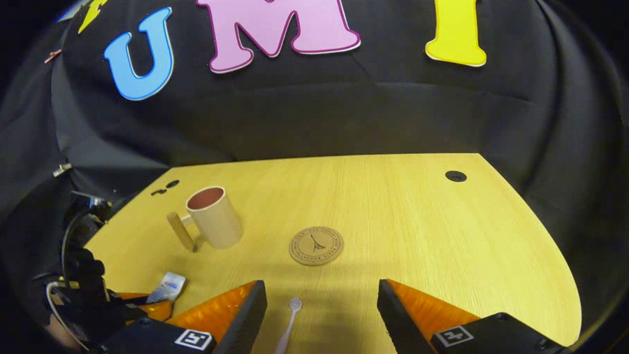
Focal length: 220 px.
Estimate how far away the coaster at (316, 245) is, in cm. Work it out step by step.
True span ~ 8.7 cm
Edges: (289, 246), (343, 246)
Apparent span = 343 - 289 = 54 px
Depth = focal length * true span / apparent span = 220 * 8.7 / 54 = 35.4 cm
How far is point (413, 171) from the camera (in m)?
0.508
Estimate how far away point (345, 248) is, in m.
0.336
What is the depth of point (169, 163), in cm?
72.1
